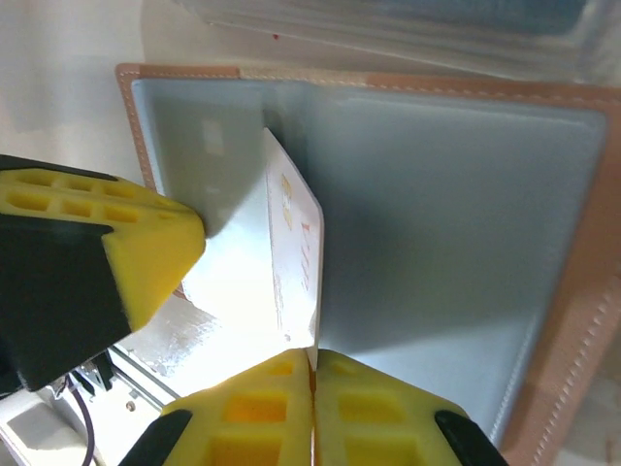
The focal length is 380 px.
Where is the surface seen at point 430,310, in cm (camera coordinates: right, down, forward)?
(3.2, 2.1, 10.1)

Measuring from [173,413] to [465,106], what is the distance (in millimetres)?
81

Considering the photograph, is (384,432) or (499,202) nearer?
(384,432)

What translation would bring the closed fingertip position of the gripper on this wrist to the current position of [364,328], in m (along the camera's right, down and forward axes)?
(0.016, -0.004, 0.025)

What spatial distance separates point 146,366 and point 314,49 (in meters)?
0.260

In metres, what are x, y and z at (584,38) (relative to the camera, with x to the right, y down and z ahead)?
(0.047, -0.033, 0.065)

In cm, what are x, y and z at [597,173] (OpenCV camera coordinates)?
(5.4, -1.1, 7.1)

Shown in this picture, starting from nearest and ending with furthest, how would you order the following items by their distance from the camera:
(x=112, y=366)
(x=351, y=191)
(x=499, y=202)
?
(x=499, y=202)
(x=351, y=191)
(x=112, y=366)

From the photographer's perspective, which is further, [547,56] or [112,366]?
[112,366]

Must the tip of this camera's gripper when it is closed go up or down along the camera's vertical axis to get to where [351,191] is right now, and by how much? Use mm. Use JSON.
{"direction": "up", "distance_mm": 45}

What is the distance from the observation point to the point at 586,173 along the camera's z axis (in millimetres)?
72

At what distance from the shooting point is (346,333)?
125 mm

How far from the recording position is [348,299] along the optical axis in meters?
0.118

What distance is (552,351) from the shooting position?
0.084 meters

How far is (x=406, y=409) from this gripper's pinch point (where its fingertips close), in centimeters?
3.4

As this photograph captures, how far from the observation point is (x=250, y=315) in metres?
0.159

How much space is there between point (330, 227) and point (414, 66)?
4.9cm

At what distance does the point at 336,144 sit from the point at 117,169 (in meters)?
0.126

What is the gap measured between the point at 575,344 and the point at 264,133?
3.71 inches

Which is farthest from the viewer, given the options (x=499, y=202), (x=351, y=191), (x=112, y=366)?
(x=112, y=366)

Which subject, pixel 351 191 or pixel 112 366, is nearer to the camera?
pixel 351 191

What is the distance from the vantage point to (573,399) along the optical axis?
8.4 cm

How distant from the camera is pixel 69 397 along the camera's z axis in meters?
0.466

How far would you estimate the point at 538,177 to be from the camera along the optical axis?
3.04 inches

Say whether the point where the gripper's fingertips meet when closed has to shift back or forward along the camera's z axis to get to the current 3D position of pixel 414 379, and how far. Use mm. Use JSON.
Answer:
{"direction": "forward", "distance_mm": 19}

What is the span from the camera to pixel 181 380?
24.4cm

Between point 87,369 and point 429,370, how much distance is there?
1.138 feet
